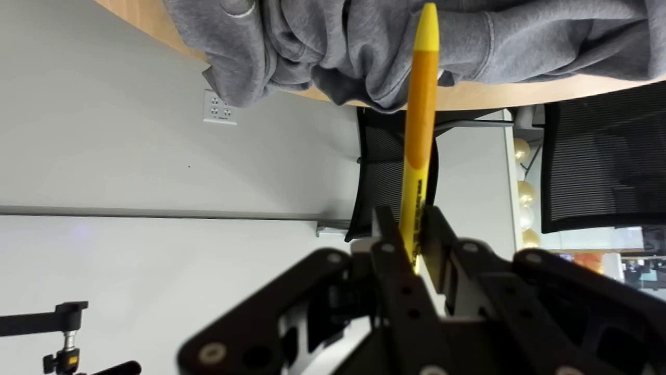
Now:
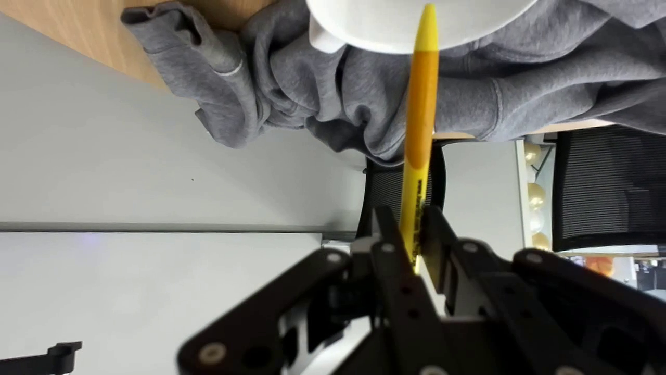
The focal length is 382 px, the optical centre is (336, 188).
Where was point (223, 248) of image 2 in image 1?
[220, 235]
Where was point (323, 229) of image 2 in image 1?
[318, 217]
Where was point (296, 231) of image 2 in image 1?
[291, 218]
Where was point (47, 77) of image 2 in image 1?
[44, 63]
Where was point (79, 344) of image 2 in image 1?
[85, 303]
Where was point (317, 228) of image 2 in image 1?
[312, 216]
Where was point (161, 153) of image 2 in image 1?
[158, 140]
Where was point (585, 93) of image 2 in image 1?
[569, 45]
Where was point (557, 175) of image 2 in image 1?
[545, 159]
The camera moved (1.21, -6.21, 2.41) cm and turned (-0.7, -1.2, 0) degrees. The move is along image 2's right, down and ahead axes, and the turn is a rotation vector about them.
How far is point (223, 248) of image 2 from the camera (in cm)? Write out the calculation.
Same point in image 1: (220, 235)
Lens distortion: small
Corrected for the turn = (220, 235) rotated by (0.7, 1.2, 0) degrees = (229, 230)
Parallax in y = 230 − 248 = -18 px
Pixels from centre = 230 − 188 = 42 px
Depth = (focal length × move down − pixels from centre × move ahead) ÷ parallax = (382 × (-6.21) − 42 × 2.41) ÷ (-18) = (-2372.22 − 101.22) ÷ (-18) = -2473.44 ÷ (-18) = 137.4 cm
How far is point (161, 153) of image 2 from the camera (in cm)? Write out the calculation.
Same point in image 1: (158, 140)
Lens distortion: small
Corrected for the turn = (158, 140) rotated by (0.7, 1.2, 0) degrees = (167, 136)
Parallax in y = 136 − 153 = -17 px
Pixels from centre = 136 − 188 = -52 px
Depth = (focal length × move down − pixels from centre × move ahead) ÷ parallax = (382 × (-6.21) − (-52) × 2.41) ÷ (-17) = (-2372.22 − (-125.32)) ÷ (-17) = -2246.9 ÷ (-17) = 132.2 cm
